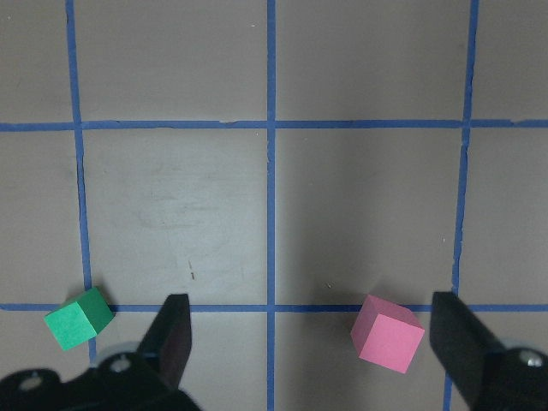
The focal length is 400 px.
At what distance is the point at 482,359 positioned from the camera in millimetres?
107

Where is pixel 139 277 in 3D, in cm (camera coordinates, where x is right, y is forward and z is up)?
(-18.1, 51.5, -9.5)

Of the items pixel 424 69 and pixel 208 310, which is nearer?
pixel 424 69

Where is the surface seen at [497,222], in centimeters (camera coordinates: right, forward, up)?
(27.2, 50.4, -2.3)

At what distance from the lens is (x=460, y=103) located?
483 millimetres

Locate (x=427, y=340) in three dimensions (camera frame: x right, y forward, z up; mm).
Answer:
(193, 527, -180)

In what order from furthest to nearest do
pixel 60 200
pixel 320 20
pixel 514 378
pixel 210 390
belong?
pixel 210 390 → pixel 60 200 → pixel 320 20 → pixel 514 378

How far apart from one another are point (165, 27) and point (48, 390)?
46.1cm

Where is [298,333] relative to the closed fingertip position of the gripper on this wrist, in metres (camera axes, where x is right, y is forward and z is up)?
(0.011, 0.366, -0.131)

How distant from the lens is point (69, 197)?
19.68 inches

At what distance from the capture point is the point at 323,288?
517mm

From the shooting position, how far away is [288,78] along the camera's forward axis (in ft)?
1.570

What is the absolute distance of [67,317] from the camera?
0.469 m

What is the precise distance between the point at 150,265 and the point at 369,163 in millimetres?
305

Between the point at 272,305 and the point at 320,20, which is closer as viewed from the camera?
the point at 320,20

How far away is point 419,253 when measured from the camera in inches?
20.07

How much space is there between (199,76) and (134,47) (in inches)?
3.24

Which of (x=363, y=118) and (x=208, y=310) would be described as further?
(x=208, y=310)

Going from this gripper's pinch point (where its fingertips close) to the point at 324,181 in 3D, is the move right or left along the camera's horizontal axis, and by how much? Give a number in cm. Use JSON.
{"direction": "right", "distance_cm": 4.2}

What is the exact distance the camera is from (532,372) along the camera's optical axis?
9.3 cm

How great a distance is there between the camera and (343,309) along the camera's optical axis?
52.1 cm

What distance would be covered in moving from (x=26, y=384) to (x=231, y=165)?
41.3cm

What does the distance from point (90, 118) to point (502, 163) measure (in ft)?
1.665

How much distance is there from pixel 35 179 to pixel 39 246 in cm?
8.5

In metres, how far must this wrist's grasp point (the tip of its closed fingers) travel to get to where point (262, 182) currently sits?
0.346

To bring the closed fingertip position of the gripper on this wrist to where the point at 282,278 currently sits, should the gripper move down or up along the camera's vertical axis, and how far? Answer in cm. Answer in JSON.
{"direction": "down", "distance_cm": 5.7}

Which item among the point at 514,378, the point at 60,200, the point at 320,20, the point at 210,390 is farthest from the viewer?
the point at 210,390
